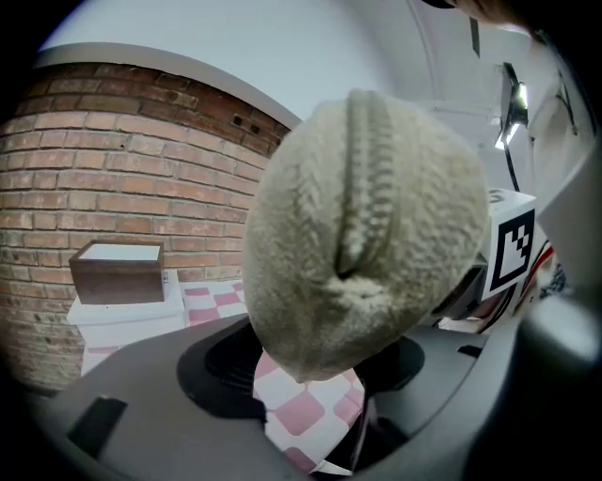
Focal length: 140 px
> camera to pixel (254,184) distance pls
0.525 meters
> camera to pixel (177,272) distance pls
0.405 meters
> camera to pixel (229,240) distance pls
0.522 meters
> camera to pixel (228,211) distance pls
0.485 meters
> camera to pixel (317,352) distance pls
0.067 meters
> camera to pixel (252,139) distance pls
0.455 meters
